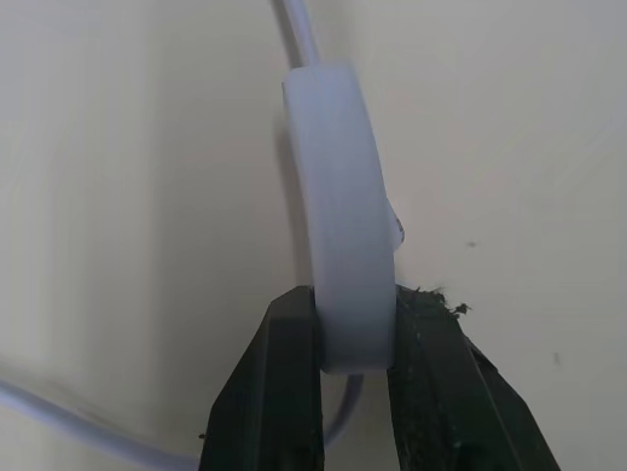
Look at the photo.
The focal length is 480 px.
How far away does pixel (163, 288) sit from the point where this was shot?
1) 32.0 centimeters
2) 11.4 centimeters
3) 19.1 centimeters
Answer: 2)
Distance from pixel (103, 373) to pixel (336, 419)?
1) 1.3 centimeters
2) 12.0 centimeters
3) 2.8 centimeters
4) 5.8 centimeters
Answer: 4)
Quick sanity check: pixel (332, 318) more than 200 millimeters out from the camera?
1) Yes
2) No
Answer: 2)
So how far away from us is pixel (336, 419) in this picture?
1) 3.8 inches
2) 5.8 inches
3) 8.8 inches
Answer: 1)
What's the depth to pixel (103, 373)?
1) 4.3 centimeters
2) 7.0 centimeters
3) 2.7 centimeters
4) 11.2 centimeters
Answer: 4)
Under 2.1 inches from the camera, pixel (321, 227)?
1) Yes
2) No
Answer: 2)
